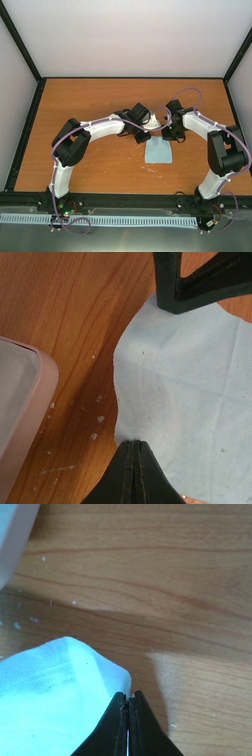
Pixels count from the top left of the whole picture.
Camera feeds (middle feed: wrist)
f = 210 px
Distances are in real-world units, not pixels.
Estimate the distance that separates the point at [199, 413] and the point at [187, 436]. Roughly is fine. 18 millimetres
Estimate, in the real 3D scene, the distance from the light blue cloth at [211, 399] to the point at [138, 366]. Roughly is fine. 58 millimetres
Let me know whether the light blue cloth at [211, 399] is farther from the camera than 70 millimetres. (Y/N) Y
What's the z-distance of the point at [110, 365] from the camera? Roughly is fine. 147 millimetres
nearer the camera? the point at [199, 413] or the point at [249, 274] the point at [249, 274]
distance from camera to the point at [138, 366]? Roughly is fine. 144 millimetres
